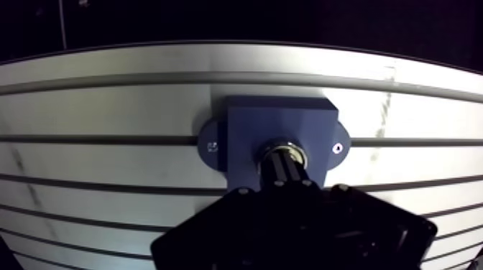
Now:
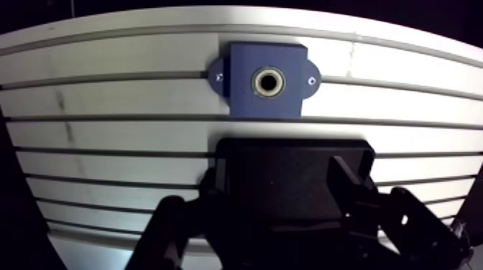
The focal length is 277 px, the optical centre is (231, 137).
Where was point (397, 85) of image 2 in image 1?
[433, 140]
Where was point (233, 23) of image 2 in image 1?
[231, 70]
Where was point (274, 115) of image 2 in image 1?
hidden
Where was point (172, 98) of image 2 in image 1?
[151, 167]
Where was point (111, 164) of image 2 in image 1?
[86, 232]
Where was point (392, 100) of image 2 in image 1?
[426, 158]
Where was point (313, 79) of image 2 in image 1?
[339, 145]
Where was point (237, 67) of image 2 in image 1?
[237, 137]
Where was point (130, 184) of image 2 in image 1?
[111, 253]
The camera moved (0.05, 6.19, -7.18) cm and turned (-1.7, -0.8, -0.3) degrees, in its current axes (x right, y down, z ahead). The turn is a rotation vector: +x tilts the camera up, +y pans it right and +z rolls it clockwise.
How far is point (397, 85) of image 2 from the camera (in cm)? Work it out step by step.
In image 1: (433, 140)
Lens distortion: too large to triangulate
Depth by eye ≈ 29.2 cm
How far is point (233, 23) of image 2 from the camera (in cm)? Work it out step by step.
In image 1: (231, 70)
Lens distortion: too large to triangulate
Depth by eye ≈ 26.0 cm
